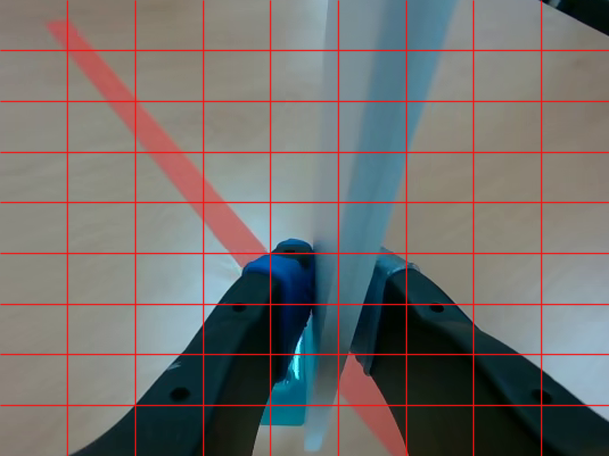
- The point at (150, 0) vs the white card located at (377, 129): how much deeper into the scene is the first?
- 36.7 centimeters
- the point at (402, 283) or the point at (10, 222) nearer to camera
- the point at (402, 283)
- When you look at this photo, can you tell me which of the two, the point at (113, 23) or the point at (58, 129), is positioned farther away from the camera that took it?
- the point at (113, 23)
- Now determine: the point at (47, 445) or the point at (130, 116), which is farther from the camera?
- the point at (130, 116)
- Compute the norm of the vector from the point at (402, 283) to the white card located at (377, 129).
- 4.8 centimeters
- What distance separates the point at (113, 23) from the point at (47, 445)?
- 35.0 centimeters
